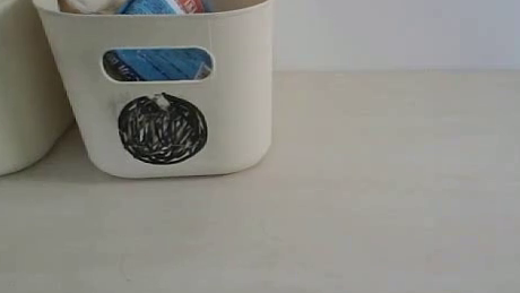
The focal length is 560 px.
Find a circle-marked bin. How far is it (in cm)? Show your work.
Position in the image: (222, 110)
Edges: (57, 61), (271, 61)
Apparent size = 271 - 57 = 214 px
True size ≈ 15.7 cm
Depth = focal length × true size / apparent size = 560 × 15.7 / 214 = 41.1 cm
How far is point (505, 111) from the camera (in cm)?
58.9
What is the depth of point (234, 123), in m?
0.447
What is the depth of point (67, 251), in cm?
39.8
